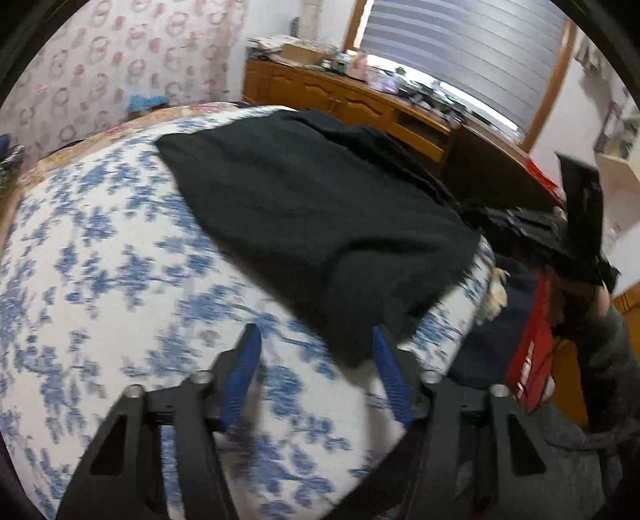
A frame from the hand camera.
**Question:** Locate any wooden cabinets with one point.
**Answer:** (340, 100)

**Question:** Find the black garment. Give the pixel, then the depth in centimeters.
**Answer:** (320, 224), 18.5cm

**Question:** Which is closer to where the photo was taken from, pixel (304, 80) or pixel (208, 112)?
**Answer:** It looks like pixel (208, 112) is nearer.

